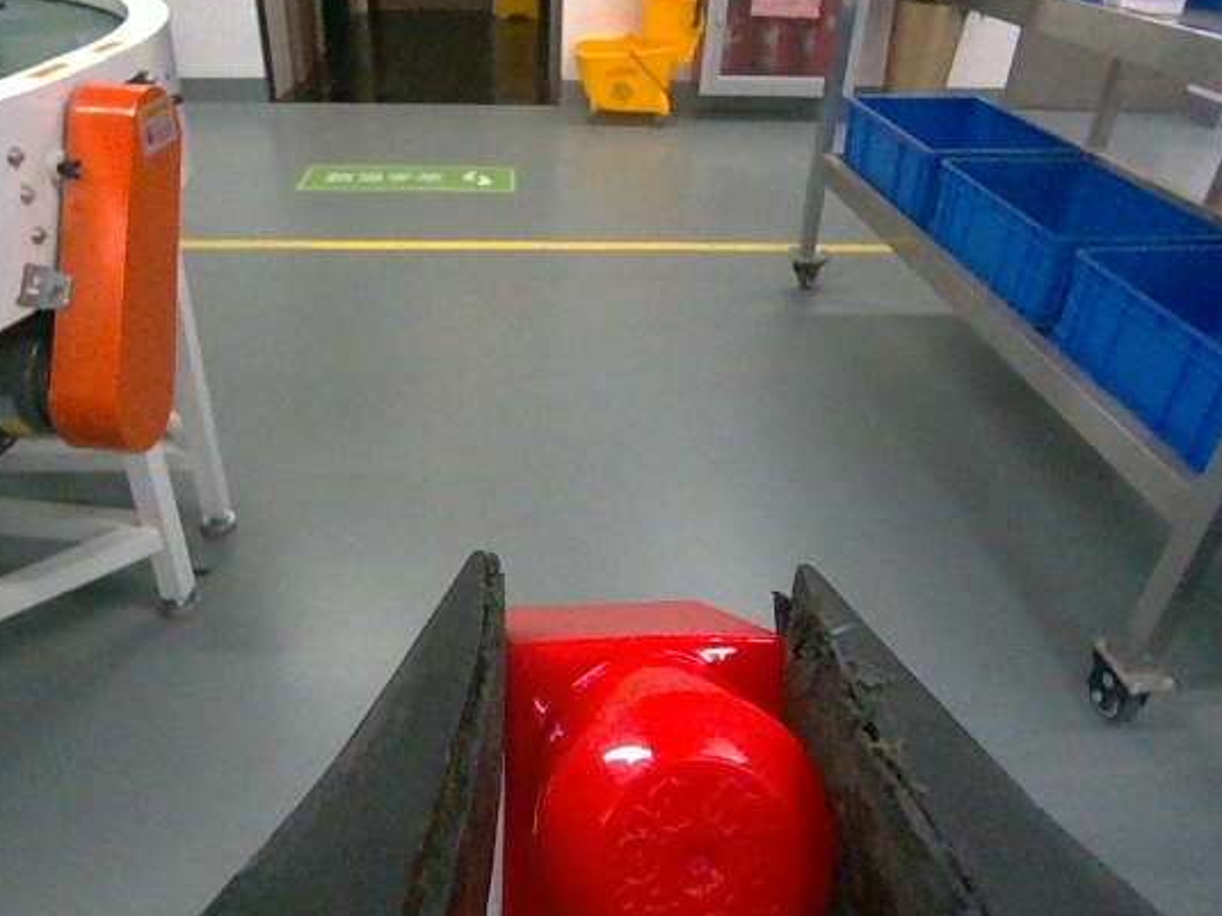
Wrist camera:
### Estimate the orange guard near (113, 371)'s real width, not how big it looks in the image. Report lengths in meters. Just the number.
0.137

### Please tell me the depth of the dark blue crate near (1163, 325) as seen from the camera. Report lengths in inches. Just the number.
49.5

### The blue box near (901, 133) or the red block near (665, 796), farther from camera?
blue box

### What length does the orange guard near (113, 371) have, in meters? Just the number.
0.429

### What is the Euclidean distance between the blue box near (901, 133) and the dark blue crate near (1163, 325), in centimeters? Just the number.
89.3

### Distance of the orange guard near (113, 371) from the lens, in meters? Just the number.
1.068

